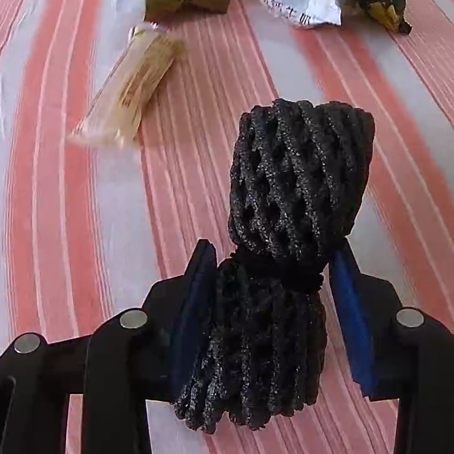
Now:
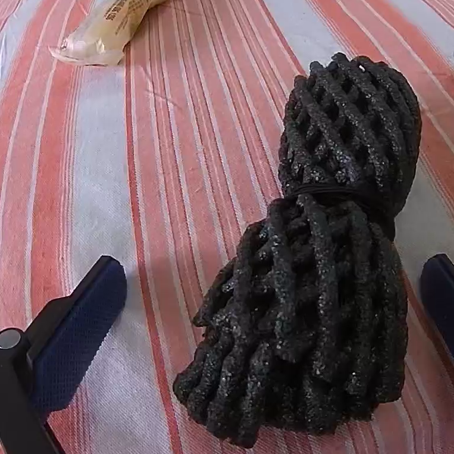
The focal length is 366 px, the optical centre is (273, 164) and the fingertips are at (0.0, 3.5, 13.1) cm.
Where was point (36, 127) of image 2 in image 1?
[57, 213]
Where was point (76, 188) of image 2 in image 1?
[113, 288]
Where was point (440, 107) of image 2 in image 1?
[414, 196]
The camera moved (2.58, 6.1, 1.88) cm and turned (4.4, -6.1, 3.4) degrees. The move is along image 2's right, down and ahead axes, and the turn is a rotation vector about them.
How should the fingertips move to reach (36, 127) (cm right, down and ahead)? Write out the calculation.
Match in image 1: (57, 213)
Lens distortion: too large to triangulate
Estimated depth ≈ 15.0 cm
Right of the camera ≈ -11.5 cm
Down from the camera ≈ -1.8 cm
Offset = (right, down, depth) - fingertips = (-11.5, -1.8, 15.0) - (0.0, 3.5, 13.1) = (-11.5, -5.3, 1.9) cm
Between the fingers? no
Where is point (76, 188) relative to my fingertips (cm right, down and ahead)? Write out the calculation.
Match in image 1: (113, 288)
Lens distortion: too large to triangulate
Estimated depth ≈ 13.1 cm
Right of the camera ≈ -7.9 cm
Down from the camera ≈ 1.0 cm
Offset = (right, down, depth) - fingertips = (-7.9, 1.0, 13.1) - (0.0, 3.5, 13.1) = (-7.9, -2.5, 0.0) cm
Between the fingers? no
